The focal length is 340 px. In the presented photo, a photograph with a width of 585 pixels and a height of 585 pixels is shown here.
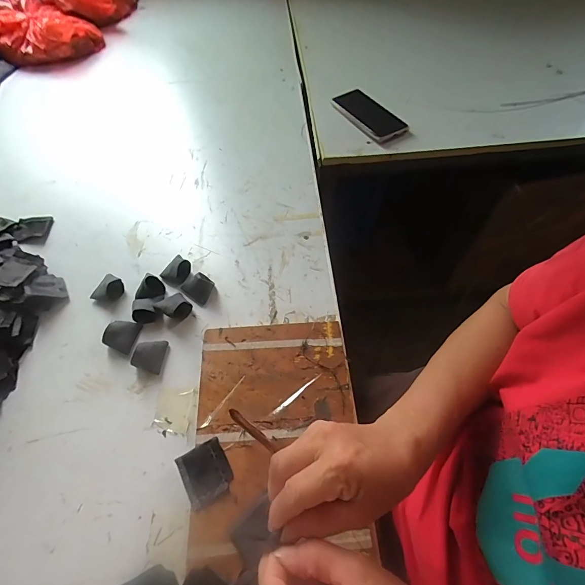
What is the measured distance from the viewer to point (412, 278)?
3.555 ft

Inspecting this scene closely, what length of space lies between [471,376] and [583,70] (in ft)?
2.977

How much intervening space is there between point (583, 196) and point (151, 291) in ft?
3.216

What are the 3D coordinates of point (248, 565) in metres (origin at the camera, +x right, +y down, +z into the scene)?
(-0.041, 0.252, 0.317)

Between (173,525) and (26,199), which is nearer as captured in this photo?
(173,525)

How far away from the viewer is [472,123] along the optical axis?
0.914 m

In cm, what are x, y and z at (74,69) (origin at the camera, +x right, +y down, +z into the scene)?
(-53.3, -54.7, 84.1)

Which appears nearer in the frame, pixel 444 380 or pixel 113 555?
pixel 444 380

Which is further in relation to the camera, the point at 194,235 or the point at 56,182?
the point at 56,182

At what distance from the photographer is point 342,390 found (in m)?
0.404

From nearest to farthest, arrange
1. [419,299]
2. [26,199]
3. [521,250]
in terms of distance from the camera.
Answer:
[26,199] → [521,250] → [419,299]

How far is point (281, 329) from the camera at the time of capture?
0.446 metres

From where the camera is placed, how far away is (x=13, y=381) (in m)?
0.427

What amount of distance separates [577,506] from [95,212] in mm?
679

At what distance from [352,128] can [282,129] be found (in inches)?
5.39

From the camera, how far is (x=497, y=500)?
271mm

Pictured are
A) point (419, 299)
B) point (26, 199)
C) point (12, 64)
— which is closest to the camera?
point (26, 199)

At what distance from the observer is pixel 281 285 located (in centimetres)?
49.5

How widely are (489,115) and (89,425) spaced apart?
108.9cm

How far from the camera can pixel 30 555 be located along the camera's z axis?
0.339 m

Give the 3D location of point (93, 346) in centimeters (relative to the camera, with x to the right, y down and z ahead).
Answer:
(-26.5, 7.2, 45.6)

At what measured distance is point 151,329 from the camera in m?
0.459

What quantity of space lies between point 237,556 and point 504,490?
0.242m
